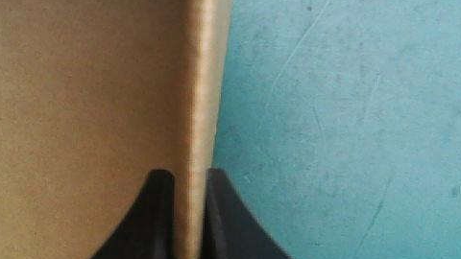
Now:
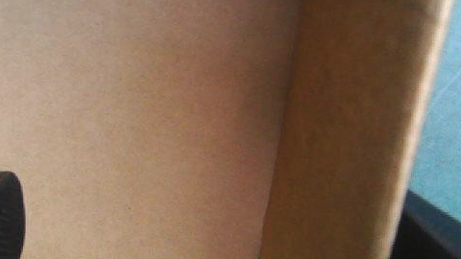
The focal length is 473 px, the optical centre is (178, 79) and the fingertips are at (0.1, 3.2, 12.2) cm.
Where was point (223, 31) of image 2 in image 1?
[111, 51]
